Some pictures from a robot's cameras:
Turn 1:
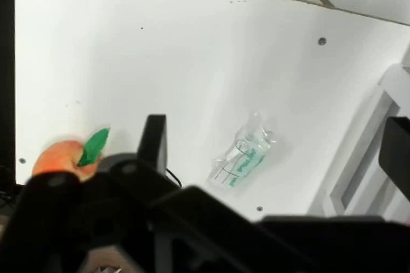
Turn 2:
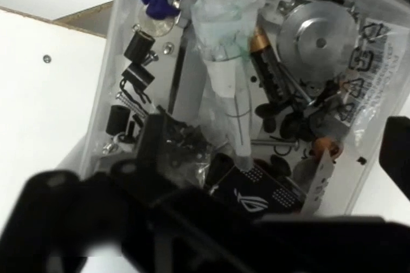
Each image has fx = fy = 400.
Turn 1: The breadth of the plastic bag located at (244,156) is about 4 centimetres.
